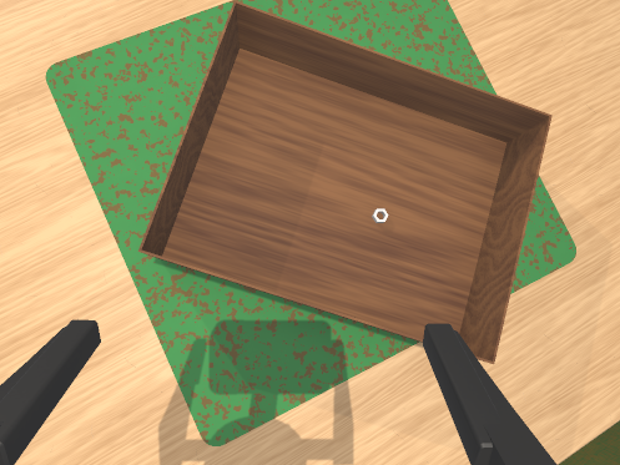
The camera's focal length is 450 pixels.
* **depth to the point at 366,105:** 45 centimetres
* **camera-to-bin located at 338,158 distance:** 44 centimetres
* **the point at 599,253 vs the point at 121,382 farther:** the point at 599,253
* **the point at 90,142 z-depth:** 42 centimetres
* **range the bin located at 338,158 to the nut located at 384,216:** 7 centimetres
